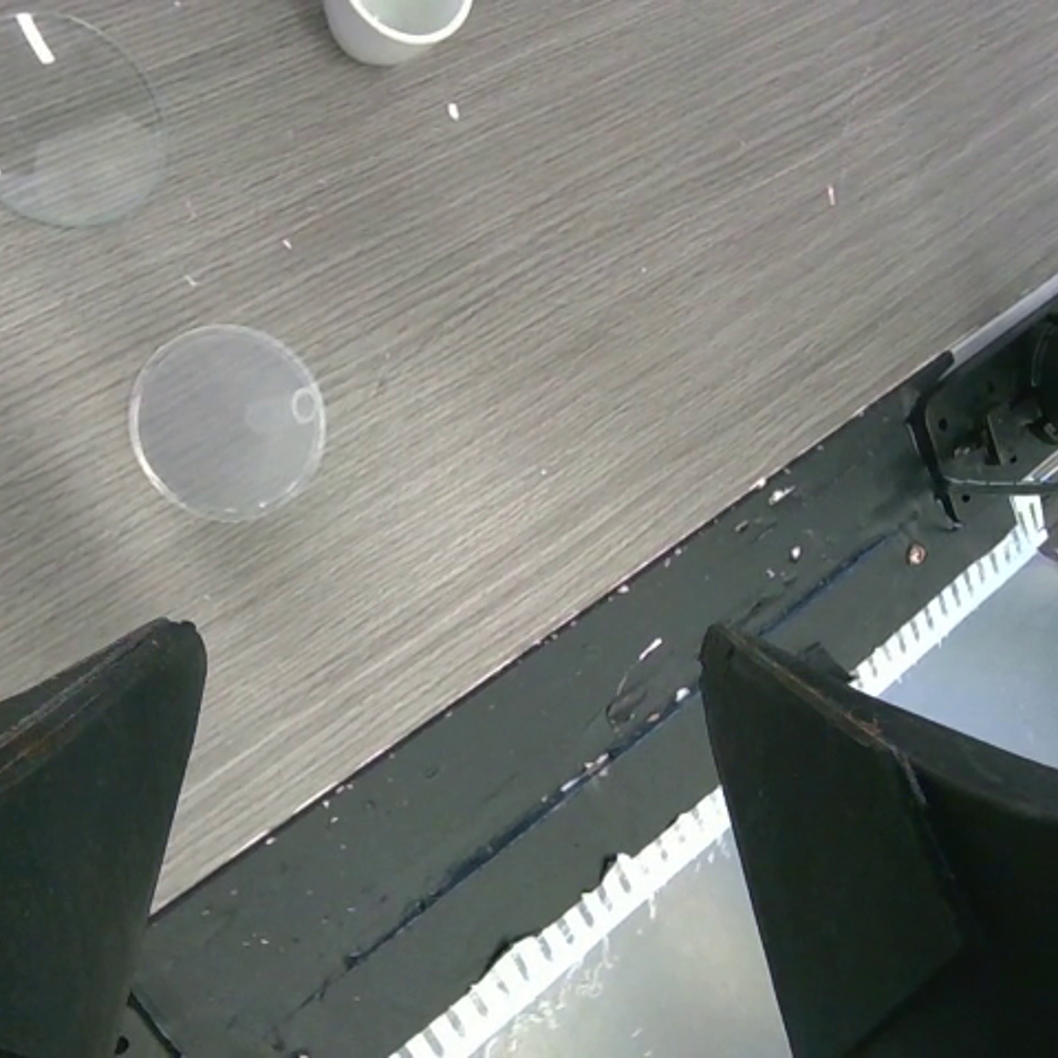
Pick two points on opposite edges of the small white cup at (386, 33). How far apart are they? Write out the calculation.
Actual size ≈ 4.0 cm
Endpoints: (331, 33), (455, 33)
Size in the image = 455 - 331 = 124 px
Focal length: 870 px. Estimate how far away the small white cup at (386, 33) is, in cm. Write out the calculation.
Depth = focal length · actual size / size in the image = 870 · 4.0 / 124 = 28.1 cm
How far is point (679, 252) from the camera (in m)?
0.35
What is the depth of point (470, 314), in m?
0.32
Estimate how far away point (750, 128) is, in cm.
36.6
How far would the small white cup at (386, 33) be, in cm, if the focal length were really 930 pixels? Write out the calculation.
Depth = focal length · actual size / size in the image = 930 · 4.0 / 124 = 30.0 cm
